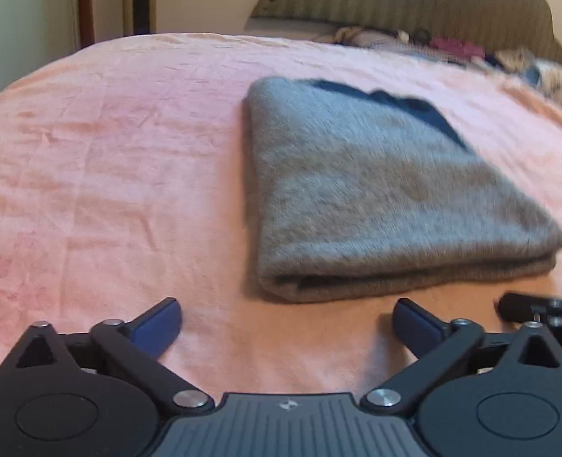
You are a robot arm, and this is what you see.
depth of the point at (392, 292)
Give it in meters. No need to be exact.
Its depth is about 0.16 meters.
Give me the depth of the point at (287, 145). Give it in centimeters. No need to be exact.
The camera is 20 centimeters from the point at (287, 145).
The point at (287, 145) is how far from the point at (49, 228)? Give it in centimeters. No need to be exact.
approx 16 centimeters
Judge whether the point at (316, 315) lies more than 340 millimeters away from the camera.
No.
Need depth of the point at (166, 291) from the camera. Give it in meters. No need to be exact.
About 0.15 meters.
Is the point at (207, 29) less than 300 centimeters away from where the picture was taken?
Yes.
